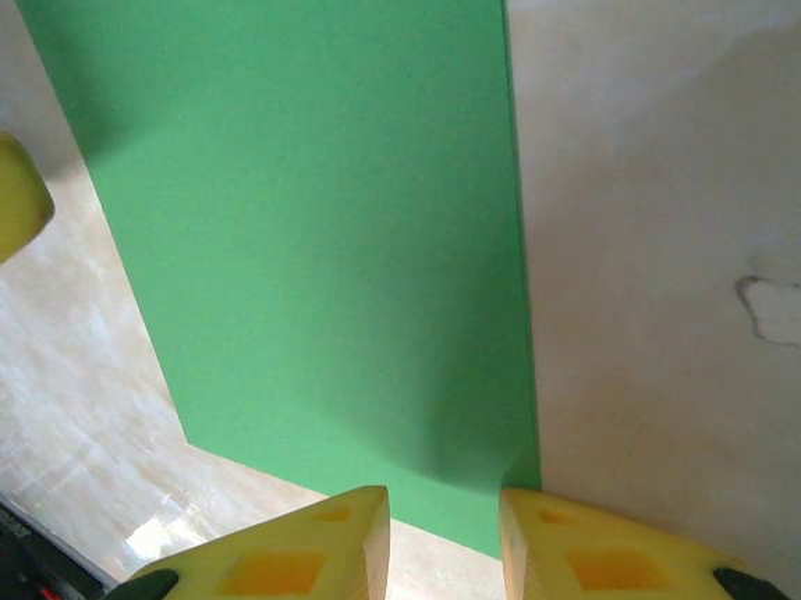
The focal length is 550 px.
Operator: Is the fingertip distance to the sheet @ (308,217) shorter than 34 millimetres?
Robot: No
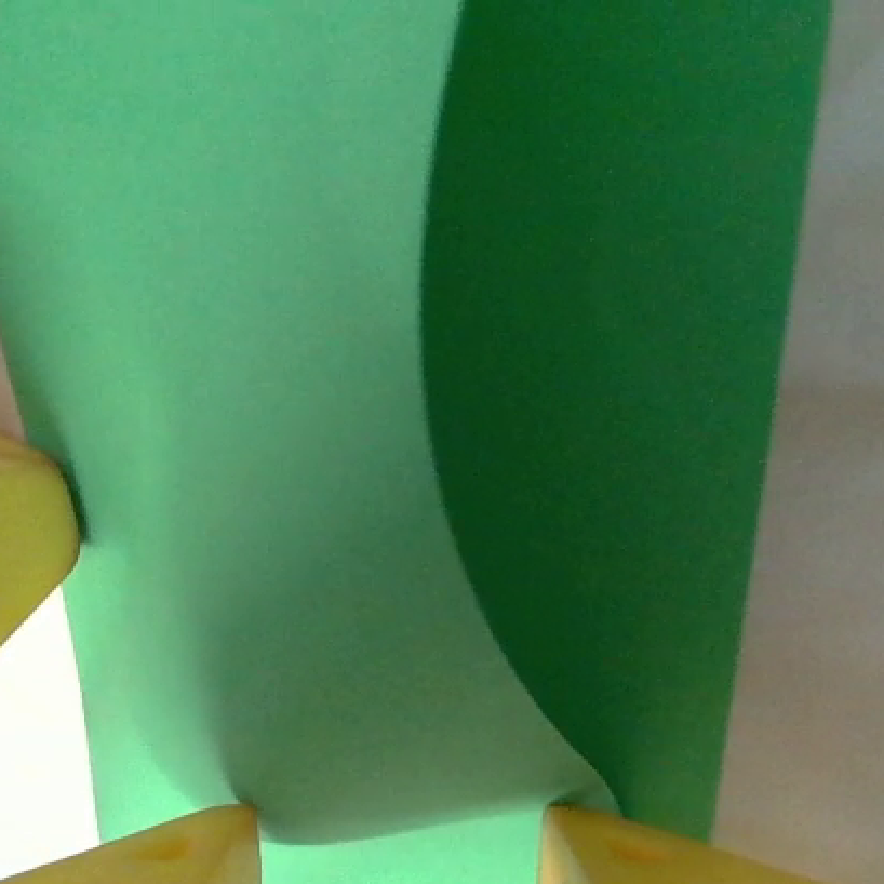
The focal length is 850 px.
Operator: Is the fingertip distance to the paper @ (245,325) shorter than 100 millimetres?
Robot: Yes
